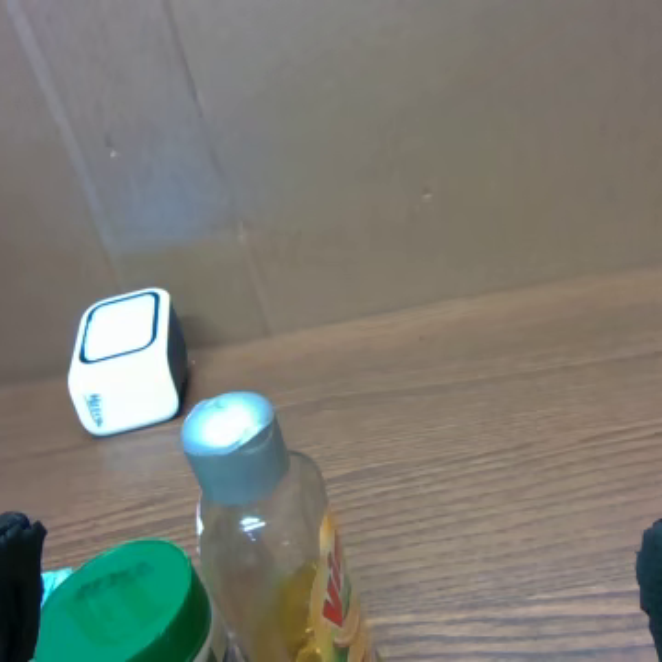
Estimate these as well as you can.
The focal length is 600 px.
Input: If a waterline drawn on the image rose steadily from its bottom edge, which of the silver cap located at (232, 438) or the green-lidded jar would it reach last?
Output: The silver cap
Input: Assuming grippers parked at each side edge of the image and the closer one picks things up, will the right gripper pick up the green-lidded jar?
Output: No
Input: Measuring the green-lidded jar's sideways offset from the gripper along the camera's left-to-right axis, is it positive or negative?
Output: Negative
